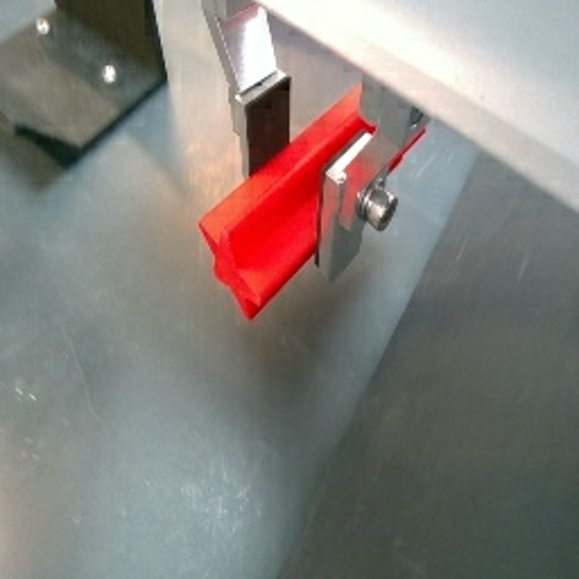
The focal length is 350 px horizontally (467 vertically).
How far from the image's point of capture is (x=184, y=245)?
0.200m

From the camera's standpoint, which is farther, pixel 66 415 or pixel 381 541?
pixel 66 415

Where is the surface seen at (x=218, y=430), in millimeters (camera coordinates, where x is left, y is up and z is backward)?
(29, -48, -158)

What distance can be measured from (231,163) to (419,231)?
0.395 feet

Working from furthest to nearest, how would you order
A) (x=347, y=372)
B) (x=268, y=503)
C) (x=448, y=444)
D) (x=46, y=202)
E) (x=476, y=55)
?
1. (x=46, y=202)
2. (x=347, y=372)
3. (x=268, y=503)
4. (x=448, y=444)
5. (x=476, y=55)

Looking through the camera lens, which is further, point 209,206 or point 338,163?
point 209,206

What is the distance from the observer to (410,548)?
10.4 centimetres

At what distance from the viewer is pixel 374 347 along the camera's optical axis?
177mm

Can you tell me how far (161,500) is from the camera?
14.6 cm

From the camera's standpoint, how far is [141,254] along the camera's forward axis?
0.644 feet

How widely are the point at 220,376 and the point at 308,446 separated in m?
0.048

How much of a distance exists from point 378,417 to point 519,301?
0.063 metres

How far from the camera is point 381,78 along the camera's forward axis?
0.219 feet

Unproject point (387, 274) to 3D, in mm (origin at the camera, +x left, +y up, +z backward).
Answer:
(-58, 6, -195)

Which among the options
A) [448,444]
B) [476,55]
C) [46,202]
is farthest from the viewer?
[46,202]

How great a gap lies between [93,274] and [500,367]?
0.193 m

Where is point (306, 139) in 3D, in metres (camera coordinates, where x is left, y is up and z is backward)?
(-0.009, 0.045, -0.141)

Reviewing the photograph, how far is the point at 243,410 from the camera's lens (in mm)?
162

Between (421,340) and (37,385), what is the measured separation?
178 millimetres

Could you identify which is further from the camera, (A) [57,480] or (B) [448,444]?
(A) [57,480]

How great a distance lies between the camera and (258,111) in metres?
0.129

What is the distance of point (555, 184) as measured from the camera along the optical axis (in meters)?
0.052

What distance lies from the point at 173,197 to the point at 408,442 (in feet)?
0.539
